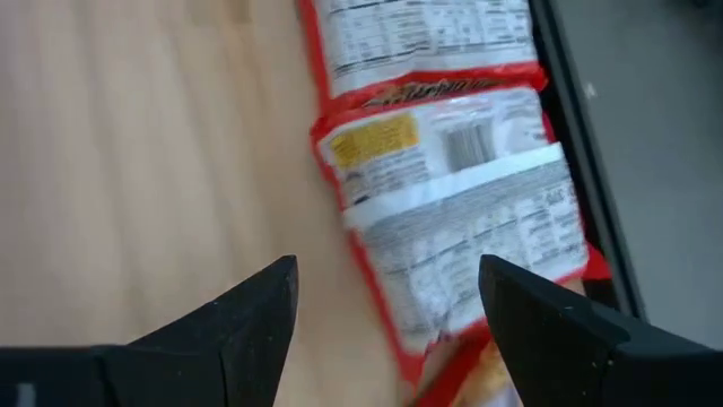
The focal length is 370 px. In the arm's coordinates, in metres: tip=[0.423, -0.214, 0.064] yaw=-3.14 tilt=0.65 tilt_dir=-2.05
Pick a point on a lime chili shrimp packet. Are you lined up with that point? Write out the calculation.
Lime chili shrimp packet: pixel (400, 51)
Spot straight below the gripper: (333, 272)
Offset right in the picture ≈ 0.019 m
Offset up in the picture ≈ 0.096 m
Picture right, in the arm's axes = (cos(yaw), sin(yaw)) = (cos(-3.14), sin(-3.14)) = (-1.000, -0.002)
Picture up, in the arm's axes = (-sin(yaw), cos(yaw)) = (0.002, -1.000)
Move = offset right × picture right + offset up × picture up = 0.019 × (-1.000, -0.002) + 0.096 × (0.002, -1.000) = (-0.019, -0.096) m
New position = tip + move = (0.423, -0.214) + (-0.019, -0.096) = (0.404, -0.310) m
Length of the move = √((-0.019)² + (-0.096)²) = 0.098 m
Lined up (within 0.02 m)? 0.098 ≥ 0.02, so no
